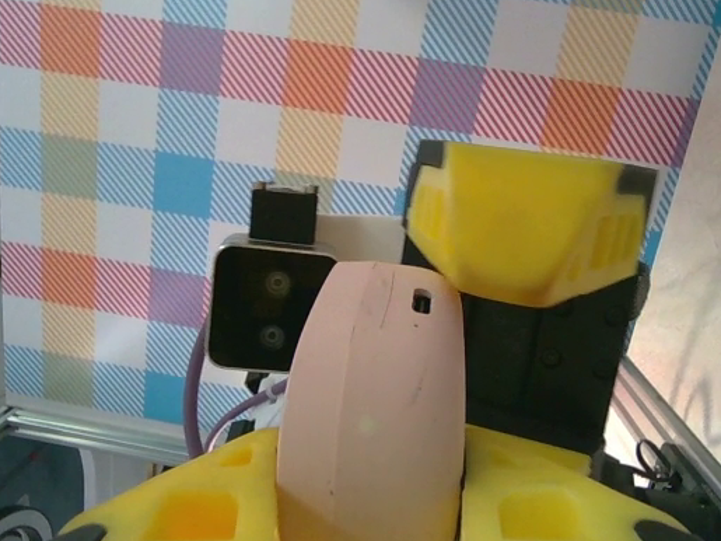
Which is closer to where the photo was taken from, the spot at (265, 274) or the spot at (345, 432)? the spot at (345, 432)
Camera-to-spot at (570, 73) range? 69.8 centimeters
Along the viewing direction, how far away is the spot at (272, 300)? 17.3 centimeters
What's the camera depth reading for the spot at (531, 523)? 6.3 centimeters
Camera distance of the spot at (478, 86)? 71.3 centimeters
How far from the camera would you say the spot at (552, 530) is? 6.1 centimeters
